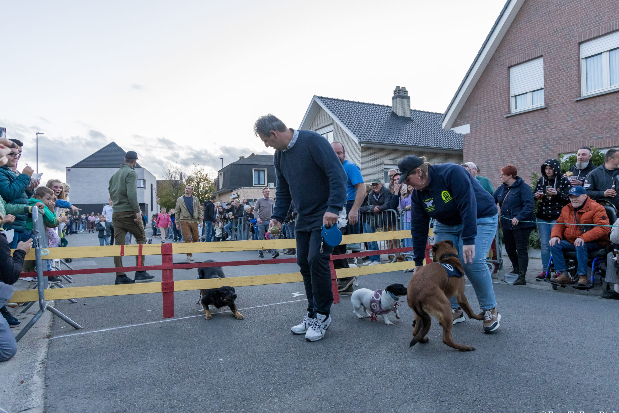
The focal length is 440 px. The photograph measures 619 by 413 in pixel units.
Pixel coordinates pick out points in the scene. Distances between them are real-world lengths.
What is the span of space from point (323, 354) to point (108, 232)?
50.7ft

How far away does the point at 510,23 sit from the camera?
15.2 metres

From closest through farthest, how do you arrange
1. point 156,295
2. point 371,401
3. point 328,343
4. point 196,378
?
point 371,401
point 196,378
point 328,343
point 156,295

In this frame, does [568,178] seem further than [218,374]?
Yes

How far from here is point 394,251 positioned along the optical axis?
672 cm

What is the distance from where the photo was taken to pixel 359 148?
2367 centimetres

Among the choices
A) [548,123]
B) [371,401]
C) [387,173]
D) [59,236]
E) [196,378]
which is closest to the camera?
[371,401]

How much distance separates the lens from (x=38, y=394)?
2.87 m

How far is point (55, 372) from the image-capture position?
10.9 ft

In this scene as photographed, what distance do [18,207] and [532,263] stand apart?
30.7 feet

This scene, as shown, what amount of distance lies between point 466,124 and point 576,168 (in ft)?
30.2

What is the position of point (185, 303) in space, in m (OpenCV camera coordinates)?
(-1.69, 1.32, 5.97)

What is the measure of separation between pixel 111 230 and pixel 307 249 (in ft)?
48.6

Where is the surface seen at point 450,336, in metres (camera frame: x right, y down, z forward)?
(1.12, 1.03, 3.49)

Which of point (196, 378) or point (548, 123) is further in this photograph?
point (548, 123)

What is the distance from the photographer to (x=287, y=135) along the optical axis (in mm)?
3953

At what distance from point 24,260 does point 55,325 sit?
1.13m

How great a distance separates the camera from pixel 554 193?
706 centimetres

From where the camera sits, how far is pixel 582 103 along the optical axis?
13100 millimetres

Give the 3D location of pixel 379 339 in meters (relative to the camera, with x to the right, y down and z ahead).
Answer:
(0.64, 1.21, 4.00)

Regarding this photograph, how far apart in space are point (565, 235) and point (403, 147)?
58.9 feet

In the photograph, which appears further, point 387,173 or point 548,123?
point 387,173

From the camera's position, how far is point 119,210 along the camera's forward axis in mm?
7458
